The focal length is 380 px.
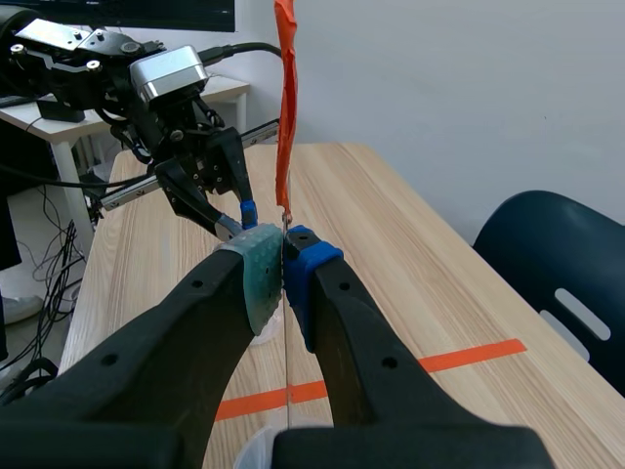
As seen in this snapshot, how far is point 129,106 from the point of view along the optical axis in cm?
32.2

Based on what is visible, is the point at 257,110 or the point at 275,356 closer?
the point at 275,356

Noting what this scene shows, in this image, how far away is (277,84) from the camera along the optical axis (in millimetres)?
1323

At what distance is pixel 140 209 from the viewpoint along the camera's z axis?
663mm

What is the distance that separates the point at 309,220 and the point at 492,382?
38.2 centimetres

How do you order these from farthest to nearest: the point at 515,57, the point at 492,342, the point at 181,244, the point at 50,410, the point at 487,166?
1. the point at 487,166
2. the point at 515,57
3. the point at 181,244
4. the point at 492,342
5. the point at 50,410

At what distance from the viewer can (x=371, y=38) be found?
3.503 ft

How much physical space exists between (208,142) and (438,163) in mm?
959

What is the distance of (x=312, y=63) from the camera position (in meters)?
1.21

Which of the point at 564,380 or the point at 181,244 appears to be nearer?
the point at 564,380

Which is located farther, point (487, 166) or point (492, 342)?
point (487, 166)

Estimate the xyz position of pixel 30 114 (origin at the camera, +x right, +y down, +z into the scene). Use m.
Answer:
(-0.728, -0.297, 0.952)

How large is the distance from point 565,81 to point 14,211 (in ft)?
7.23

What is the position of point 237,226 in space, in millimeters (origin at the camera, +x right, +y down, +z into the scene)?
(-60, -5, 282)

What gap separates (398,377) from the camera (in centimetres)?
6.2

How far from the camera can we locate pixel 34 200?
1.86m

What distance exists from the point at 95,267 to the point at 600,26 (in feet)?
3.46

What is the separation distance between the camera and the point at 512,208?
72.9cm

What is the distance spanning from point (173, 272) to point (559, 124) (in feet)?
3.03

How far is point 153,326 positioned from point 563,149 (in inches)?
42.76

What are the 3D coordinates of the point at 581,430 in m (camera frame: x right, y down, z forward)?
(0.274, 0.207, 0.393)

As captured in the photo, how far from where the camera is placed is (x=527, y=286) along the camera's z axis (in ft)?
2.34

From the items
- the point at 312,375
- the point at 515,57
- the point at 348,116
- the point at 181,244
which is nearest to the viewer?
the point at 312,375
